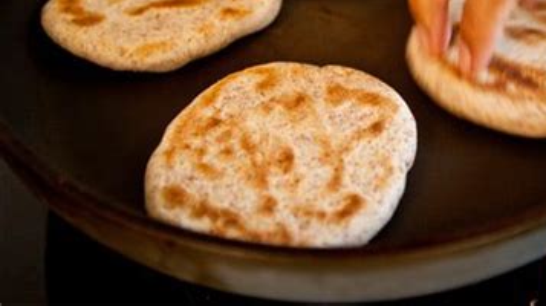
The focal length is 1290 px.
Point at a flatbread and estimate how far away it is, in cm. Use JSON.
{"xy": [286, 158], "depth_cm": 47.3}
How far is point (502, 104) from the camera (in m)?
0.494
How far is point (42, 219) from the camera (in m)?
0.491
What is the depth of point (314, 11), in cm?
56.9
